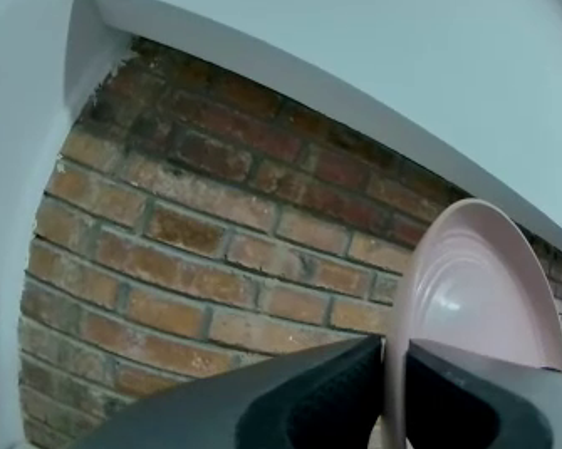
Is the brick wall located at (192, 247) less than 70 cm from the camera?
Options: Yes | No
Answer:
Yes
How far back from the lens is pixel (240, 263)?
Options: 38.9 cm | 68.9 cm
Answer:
38.9 cm
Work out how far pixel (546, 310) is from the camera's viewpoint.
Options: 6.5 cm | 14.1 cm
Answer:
14.1 cm
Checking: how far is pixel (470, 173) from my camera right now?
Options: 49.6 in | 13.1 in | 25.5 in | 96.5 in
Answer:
13.1 in
